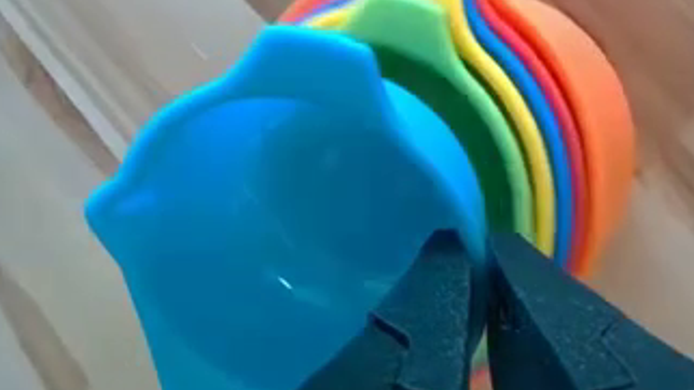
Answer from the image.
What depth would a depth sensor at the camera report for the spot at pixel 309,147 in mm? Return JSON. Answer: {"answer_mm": 113}
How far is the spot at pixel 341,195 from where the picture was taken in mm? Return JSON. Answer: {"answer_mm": 116}
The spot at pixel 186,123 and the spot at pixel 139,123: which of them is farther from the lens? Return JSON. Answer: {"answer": "spot at pixel 139,123"}
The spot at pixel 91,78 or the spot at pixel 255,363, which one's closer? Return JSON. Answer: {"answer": "spot at pixel 255,363"}
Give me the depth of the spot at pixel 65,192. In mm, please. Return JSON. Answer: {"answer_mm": 300}
